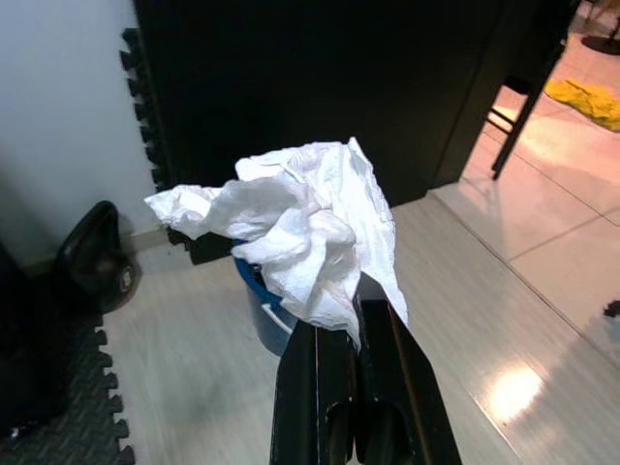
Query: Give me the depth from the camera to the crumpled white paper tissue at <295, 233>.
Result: 0.086 m
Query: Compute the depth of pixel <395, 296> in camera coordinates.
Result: 0.099 m
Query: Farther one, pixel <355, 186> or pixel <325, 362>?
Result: pixel <355, 186>
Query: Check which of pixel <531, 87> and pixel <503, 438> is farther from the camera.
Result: pixel <531, 87>
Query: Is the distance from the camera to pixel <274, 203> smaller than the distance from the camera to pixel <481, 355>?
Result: yes
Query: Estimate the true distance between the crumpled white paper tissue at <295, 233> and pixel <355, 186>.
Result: 0.036 m
